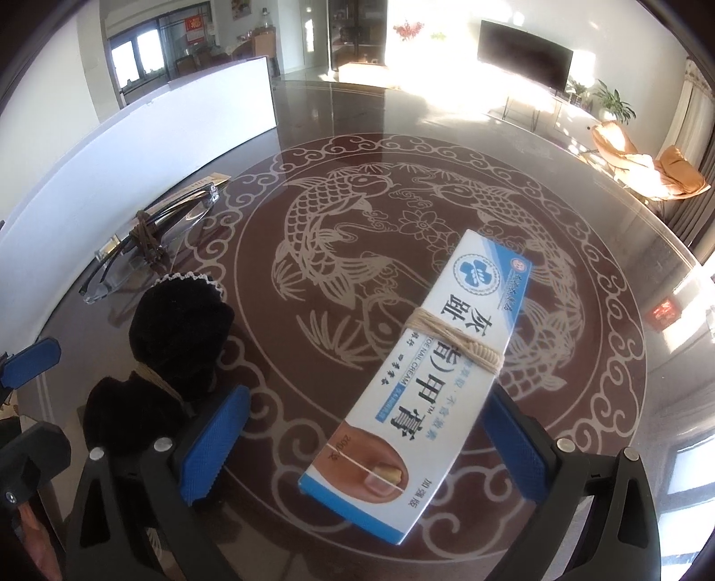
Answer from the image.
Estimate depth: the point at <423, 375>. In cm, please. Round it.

9

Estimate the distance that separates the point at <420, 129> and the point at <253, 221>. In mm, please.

222

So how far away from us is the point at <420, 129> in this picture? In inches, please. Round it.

10

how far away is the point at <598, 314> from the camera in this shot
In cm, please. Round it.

13

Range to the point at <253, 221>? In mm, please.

176

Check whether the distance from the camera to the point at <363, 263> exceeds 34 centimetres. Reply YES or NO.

NO

